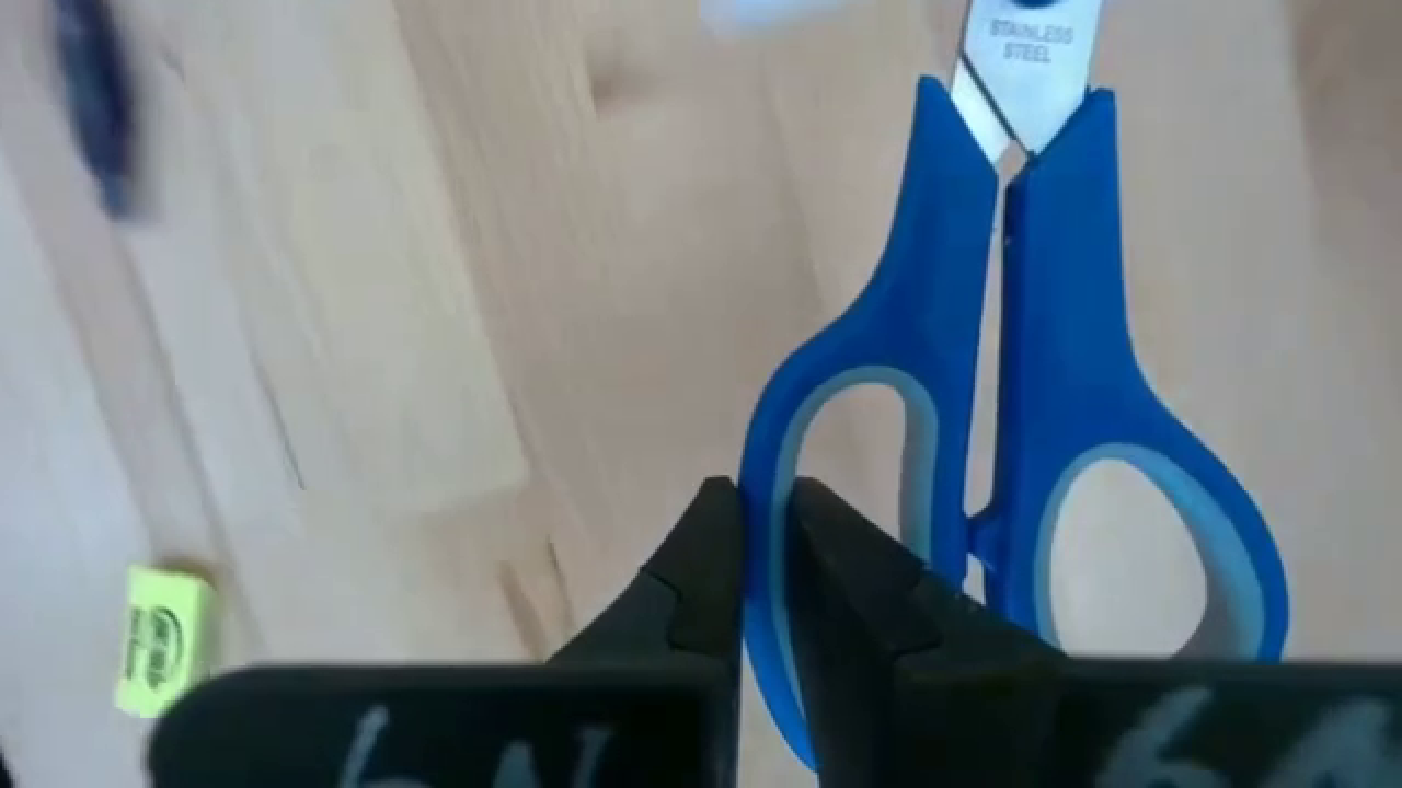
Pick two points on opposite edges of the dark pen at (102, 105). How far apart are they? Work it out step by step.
Actual span ≈ 2.0 cm
Edges: (68, 112), (133, 99)
Apparent span = √((133 − 68)² + (112 − 99)²) = 66 px
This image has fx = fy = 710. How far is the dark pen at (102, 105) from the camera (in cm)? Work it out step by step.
Distance from the camera = focal length × actual span ÷ apparent span = 710 × 2.0 ÷ 66 = 21.5 cm
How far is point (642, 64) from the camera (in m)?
0.202
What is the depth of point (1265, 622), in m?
0.096
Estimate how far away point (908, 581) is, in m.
0.072
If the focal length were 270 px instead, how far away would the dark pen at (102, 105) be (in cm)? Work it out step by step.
Distance from the camera = focal length × actual span ÷ apparent span = 270 × 2.0 ÷ 66 = 8.2 cm
